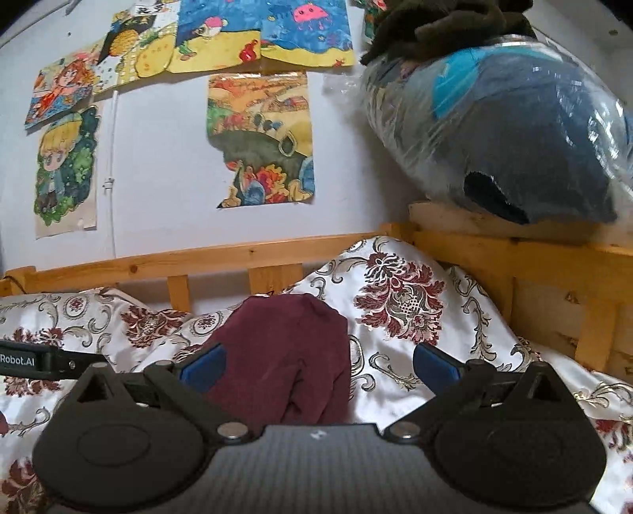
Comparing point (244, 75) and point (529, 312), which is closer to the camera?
point (529, 312)

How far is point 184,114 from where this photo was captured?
0.600 metres

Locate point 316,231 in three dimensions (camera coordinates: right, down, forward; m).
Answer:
(-0.011, -0.108, 0.708)

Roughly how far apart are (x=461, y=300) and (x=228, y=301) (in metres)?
0.482

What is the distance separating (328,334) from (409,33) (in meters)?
0.549

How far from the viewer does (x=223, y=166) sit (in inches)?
25.34

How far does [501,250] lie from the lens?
1.225 feet

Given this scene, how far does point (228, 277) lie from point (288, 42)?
0.637m

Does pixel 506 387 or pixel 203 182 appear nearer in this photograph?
pixel 506 387

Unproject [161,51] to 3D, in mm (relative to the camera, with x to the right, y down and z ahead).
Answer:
(-432, -604, 532)

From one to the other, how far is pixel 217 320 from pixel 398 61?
630 millimetres

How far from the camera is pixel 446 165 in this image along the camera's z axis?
0.381 meters

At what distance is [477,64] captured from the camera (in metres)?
0.297

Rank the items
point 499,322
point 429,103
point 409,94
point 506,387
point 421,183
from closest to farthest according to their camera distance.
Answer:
point 506,387
point 499,322
point 429,103
point 409,94
point 421,183

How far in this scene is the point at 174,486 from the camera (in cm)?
3.6

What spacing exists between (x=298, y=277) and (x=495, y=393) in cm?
58.4

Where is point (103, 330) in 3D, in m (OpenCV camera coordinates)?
(-0.453, 0.114, 0.483)

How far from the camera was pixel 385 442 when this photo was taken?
52 millimetres

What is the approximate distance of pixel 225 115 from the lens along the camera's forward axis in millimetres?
620

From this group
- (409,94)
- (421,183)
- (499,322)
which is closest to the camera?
(499,322)

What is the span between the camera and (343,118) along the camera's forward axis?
675mm

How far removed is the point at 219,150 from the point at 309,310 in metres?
0.463

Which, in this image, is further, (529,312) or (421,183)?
(421,183)
